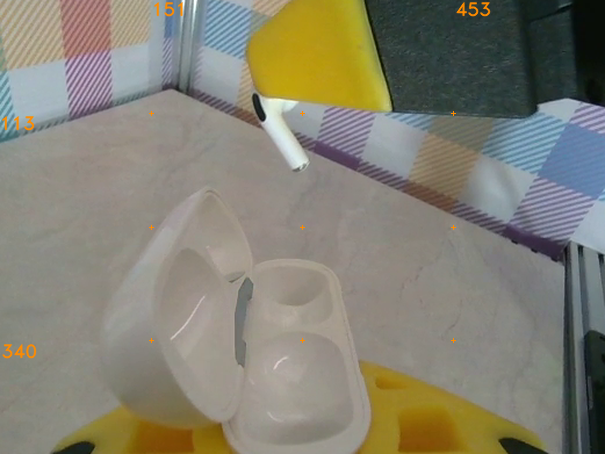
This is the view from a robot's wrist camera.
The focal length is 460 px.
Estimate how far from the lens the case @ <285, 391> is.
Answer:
2.8 in
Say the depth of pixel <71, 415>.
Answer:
12.7 in
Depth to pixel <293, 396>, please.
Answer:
2.8 in
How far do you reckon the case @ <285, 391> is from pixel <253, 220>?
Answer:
19.6 in
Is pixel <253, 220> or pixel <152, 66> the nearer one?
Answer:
Pixel <253, 220>
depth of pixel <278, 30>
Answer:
4.2 in
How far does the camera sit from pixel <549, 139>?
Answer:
25.9 in
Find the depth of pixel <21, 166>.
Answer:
21.2 in
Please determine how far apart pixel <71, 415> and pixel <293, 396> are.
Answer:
12.6 in
